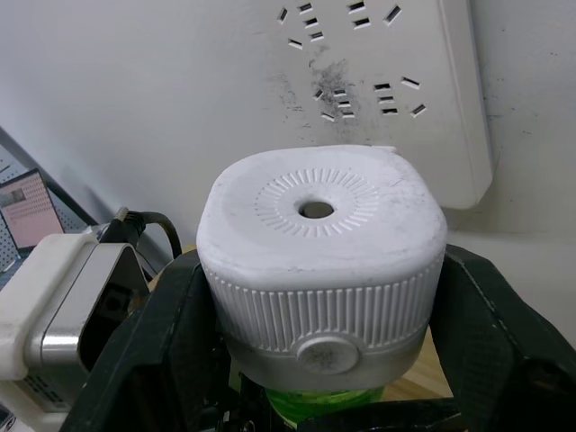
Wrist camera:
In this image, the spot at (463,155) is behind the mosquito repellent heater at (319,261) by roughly 3.3 inches.
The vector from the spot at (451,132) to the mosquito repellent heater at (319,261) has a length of 4.3 inches.
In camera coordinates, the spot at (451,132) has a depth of 5.8 inches.
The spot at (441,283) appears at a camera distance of 3.4 inches.
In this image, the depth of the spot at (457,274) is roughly 3.1 inches.
